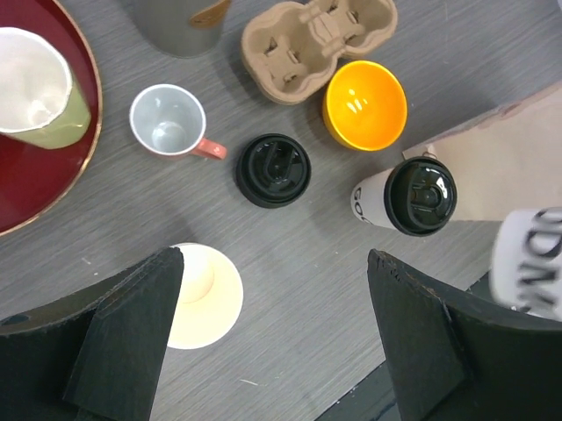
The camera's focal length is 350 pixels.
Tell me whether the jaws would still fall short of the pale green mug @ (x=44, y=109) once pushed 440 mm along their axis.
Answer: Nope
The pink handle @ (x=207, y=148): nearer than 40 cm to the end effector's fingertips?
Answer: Yep
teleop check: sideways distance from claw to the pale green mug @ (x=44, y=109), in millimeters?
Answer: 202 mm to the left
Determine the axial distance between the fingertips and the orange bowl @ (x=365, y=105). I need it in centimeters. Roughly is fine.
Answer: 32 cm
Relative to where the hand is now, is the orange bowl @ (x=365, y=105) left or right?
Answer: Right
